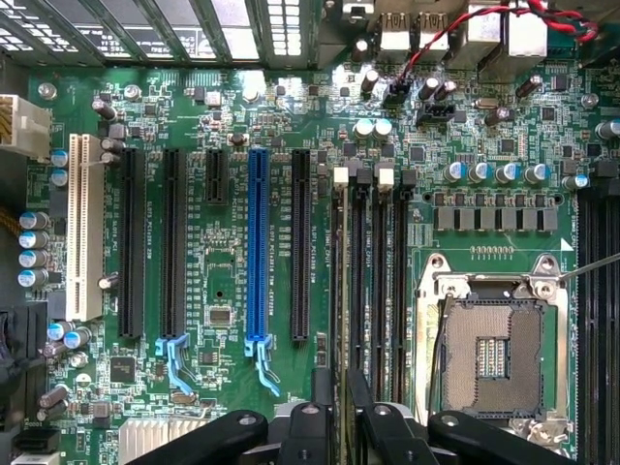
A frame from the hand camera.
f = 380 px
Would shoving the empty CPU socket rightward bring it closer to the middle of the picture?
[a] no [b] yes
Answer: [a] no
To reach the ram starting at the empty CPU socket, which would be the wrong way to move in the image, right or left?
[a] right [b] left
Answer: [a] right
